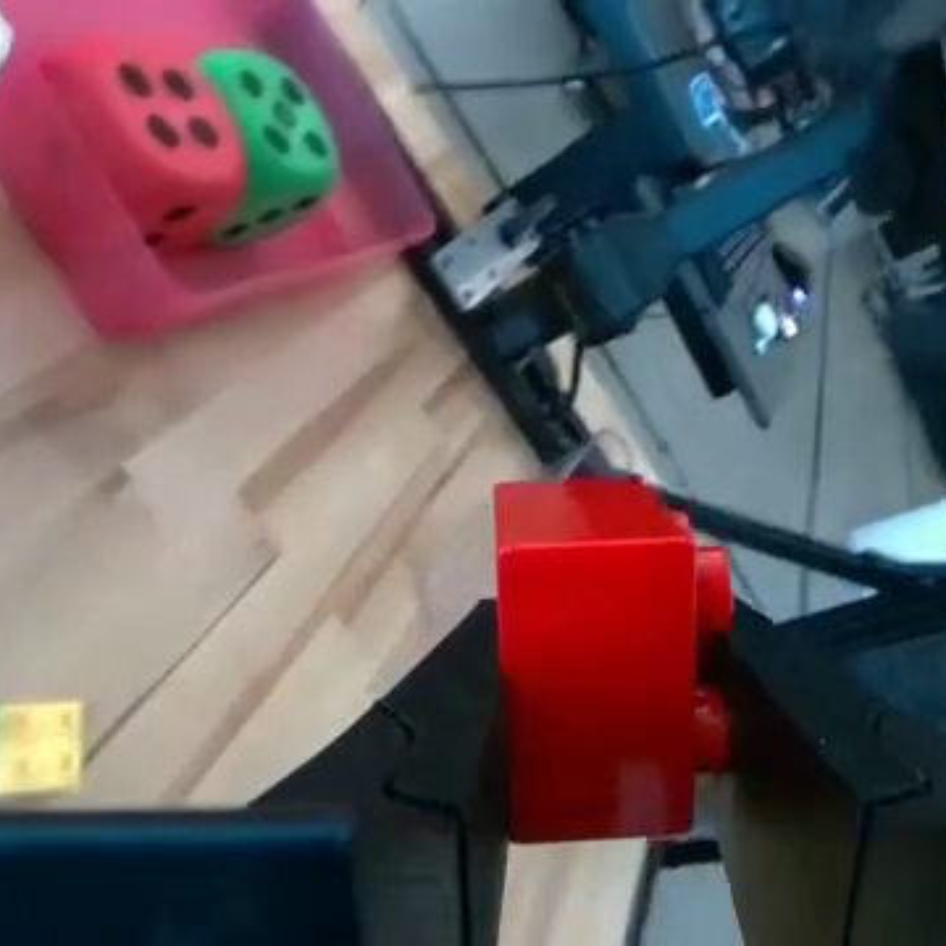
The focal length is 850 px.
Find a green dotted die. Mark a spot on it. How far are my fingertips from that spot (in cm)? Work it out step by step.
Where the fingertips would meet: pixel (606, 629), depth ≈ 11.0 cm
Green dotted die: pixel (271, 106), depth ≈ 46.1 cm
Forward = object depth − fingertip depth = 46.1 − 11.0 = 35.1 cm
Right of the fingertips ≈ -14.9 cm
Down from the fingertips ≈ -22.3 cm
Distance = √(forward² + right² + down²) = √(35.1² + (-14.9)² + (-22.3)²) = 44.2 cm
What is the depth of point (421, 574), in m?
0.552
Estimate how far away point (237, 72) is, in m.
0.449
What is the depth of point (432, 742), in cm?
6.8
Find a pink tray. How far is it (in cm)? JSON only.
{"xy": [143, 292], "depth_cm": 39.1}
